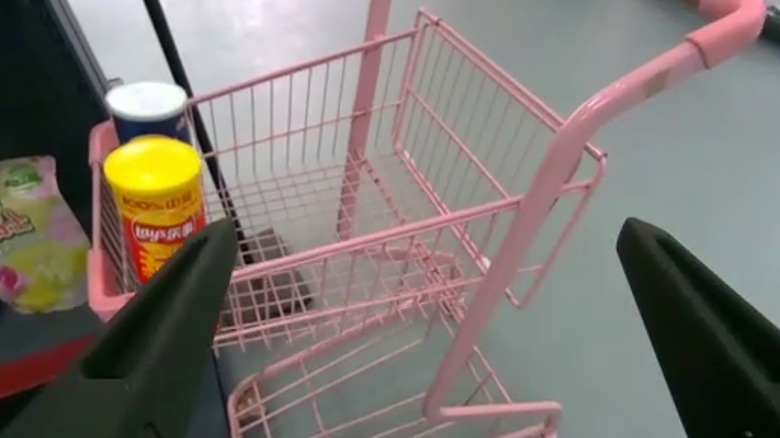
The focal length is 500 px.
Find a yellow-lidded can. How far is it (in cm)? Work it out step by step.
Position in the image: (151, 168)
Endpoints: (121, 216), (202, 190)
Apparent size = √((202 − 121)² + (216 − 190)²) = 85 px
Actual size ≈ 6.3 cm
Depth = focal length × actual size / apparent size = 500 × 6.3 / 85 = 37.1 cm
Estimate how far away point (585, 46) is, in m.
2.348
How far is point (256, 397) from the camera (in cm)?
103.6
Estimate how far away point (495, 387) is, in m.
1.110
